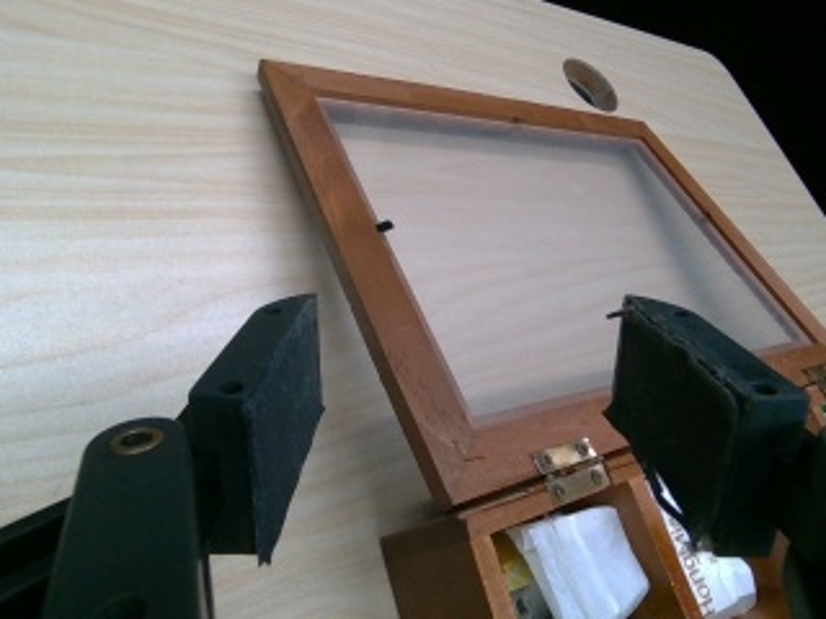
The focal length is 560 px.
Can I get the width of the metal latch at column 569, row 462? (Unit: centimeters)
-> 1.6 centimeters
